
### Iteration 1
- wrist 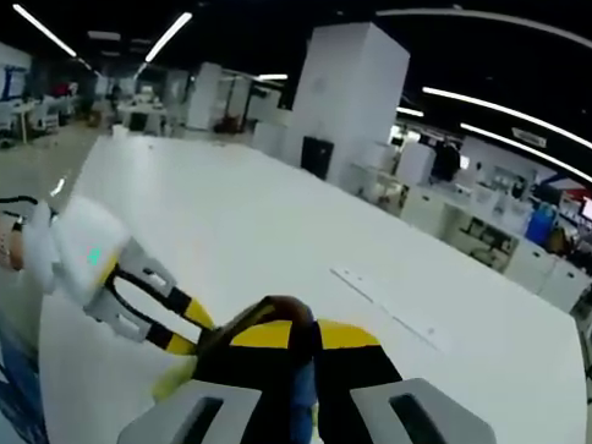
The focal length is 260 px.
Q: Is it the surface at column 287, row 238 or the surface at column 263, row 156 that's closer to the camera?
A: the surface at column 287, row 238
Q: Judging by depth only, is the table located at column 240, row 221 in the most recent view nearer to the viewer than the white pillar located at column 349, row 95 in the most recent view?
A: yes
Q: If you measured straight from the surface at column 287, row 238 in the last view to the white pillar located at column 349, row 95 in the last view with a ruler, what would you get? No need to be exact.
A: approx. 2.62 m

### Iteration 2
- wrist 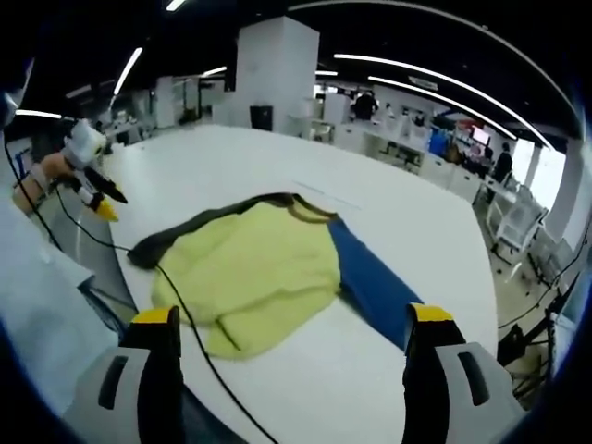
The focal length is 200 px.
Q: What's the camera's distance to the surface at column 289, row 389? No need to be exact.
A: approx. 0.18 m
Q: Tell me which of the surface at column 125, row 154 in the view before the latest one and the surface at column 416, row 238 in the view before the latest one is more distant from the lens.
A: the surface at column 125, row 154 in the view before the latest one
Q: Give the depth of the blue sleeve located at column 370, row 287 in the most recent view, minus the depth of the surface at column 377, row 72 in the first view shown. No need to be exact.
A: -2.41 m
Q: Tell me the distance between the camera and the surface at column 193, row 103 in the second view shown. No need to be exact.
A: approx. 4.97 m
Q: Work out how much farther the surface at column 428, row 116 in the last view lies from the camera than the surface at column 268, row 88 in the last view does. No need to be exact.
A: approx. 1.69 m
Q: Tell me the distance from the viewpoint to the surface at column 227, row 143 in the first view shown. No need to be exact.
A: approx. 1.89 m
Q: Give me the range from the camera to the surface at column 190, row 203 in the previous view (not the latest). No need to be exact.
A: approx. 0.73 m
